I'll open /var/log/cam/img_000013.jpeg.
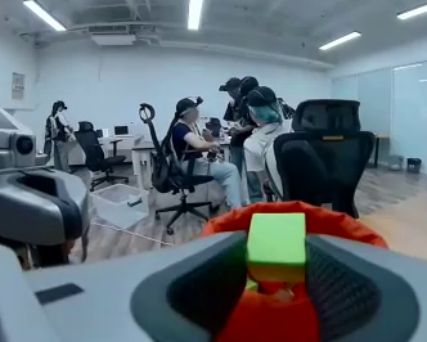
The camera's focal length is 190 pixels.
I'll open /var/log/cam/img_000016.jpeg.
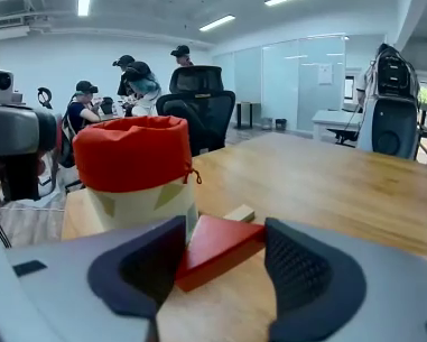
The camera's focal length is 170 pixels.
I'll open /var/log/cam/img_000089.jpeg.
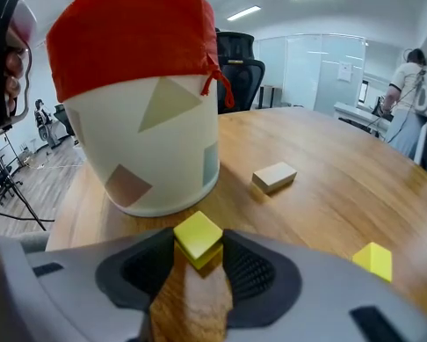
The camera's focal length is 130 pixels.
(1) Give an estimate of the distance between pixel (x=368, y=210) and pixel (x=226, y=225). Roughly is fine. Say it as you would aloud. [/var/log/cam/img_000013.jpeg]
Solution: eight feet
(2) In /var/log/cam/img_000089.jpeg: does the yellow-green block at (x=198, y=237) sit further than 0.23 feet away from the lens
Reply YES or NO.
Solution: YES
